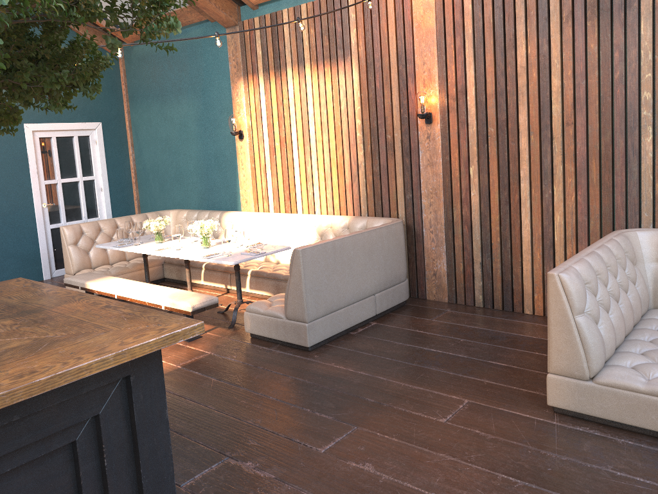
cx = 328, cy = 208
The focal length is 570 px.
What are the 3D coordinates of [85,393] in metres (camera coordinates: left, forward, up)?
(0.90, 2.10, -0.69)

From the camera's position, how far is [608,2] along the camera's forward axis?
443 centimetres

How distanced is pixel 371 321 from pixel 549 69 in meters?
2.70

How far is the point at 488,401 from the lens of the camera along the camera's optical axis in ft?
11.7

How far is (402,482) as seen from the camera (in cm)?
280

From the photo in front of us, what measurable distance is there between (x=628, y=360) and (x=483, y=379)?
0.94 m

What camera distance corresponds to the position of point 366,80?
235 inches

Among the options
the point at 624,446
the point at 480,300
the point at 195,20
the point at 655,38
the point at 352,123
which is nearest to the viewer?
the point at 624,446

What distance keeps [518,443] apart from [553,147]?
2667 millimetres

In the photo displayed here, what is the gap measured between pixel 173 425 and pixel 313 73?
4142mm

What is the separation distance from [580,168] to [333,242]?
7.04 feet

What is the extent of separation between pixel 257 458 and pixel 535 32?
13.0 ft

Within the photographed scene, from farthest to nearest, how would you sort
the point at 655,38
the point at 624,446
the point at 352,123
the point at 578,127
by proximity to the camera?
the point at 352,123 → the point at 578,127 → the point at 655,38 → the point at 624,446

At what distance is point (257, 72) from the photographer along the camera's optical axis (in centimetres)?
700

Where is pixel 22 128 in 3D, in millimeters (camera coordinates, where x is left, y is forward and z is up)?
(4224, 7843, 1107)

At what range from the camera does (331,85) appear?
247 inches

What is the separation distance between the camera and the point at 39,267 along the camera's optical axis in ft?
26.5

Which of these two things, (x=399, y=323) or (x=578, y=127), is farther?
(x=399, y=323)

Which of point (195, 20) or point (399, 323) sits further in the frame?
point (195, 20)

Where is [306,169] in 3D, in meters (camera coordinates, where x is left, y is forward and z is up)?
(0.27, 6.72, 0.46)

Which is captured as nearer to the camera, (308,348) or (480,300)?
(308,348)

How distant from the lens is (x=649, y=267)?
426cm

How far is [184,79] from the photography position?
8.02 metres
